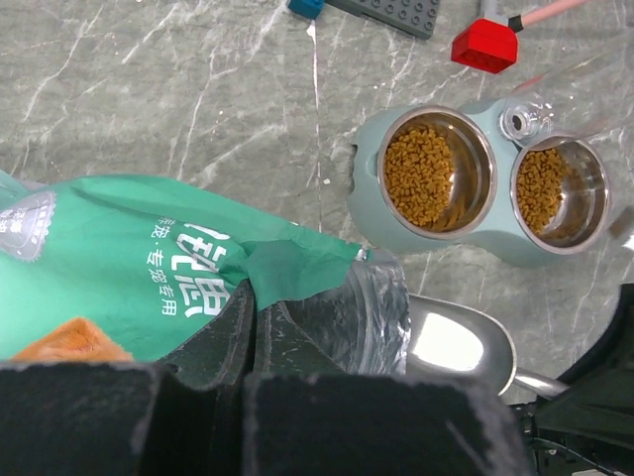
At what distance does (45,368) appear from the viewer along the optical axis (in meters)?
0.032

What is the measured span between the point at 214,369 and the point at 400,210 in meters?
0.383

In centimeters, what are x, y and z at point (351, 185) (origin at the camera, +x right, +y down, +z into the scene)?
(3.5, -5.5, 46.2)

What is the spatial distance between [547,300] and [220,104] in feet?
1.455

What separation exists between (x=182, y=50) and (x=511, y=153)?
1.157ft

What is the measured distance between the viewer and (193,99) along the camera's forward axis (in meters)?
0.412

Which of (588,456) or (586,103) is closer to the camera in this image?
(586,103)

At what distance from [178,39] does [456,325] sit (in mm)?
376

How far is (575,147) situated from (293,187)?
31.5 cm

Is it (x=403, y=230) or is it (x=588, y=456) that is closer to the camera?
(x=403, y=230)

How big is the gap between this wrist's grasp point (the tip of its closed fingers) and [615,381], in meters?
0.294

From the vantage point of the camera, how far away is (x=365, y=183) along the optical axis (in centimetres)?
42.9

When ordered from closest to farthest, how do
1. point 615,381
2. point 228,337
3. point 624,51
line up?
point 228,337 < point 615,381 < point 624,51

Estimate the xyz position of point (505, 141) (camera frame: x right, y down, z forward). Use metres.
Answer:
(0.196, -0.101, 0.463)

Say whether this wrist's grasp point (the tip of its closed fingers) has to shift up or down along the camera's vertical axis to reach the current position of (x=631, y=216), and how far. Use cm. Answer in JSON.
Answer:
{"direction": "up", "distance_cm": 3.3}

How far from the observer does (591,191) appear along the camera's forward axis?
1.665 feet

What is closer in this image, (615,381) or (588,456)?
(615,381)

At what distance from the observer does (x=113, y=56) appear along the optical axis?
389mm

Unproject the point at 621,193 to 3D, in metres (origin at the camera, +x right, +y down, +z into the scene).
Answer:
(0.394, -0.057, 0.587)

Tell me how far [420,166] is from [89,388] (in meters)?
0.441

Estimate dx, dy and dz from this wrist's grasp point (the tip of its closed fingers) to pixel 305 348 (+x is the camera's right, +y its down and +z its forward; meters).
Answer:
(0.017, 0.005, -0.059)

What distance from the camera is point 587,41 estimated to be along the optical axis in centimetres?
58.3

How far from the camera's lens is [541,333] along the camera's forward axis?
532mm

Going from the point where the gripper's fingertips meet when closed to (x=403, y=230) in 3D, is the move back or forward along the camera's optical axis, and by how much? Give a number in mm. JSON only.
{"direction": "forward", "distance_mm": 278}

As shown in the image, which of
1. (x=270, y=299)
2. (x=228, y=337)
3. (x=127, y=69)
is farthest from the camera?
(x=127, y=69)

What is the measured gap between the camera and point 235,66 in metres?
0.427

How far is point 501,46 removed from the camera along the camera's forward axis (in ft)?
1.619
